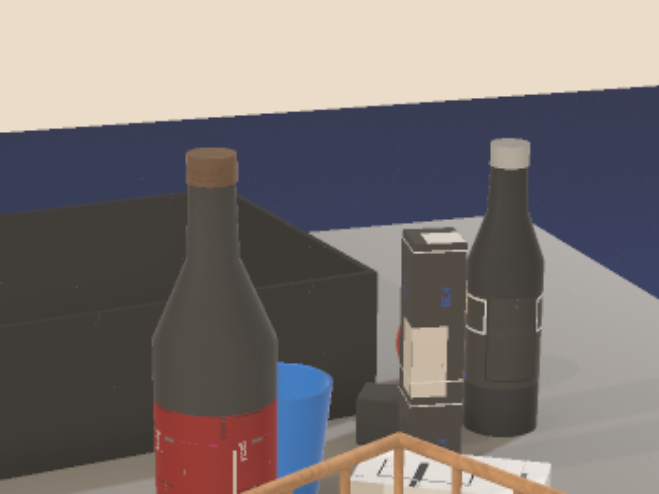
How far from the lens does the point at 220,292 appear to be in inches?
42.12

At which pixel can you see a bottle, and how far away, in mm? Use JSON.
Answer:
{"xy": [216, 415], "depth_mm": 1075}

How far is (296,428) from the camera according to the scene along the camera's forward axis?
4.122 feet

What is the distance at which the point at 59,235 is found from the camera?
164.1cm

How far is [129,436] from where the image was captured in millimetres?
1391

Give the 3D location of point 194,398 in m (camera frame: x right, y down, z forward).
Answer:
(-0.080, 0.090, 1.073)

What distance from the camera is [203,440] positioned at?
1.08m

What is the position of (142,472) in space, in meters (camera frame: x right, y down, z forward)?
(-0.141, 0.170, 1.367)

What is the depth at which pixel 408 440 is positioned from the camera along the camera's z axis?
3.599ft

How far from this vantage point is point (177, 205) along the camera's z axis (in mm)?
1687

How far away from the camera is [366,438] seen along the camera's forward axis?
1419 mm
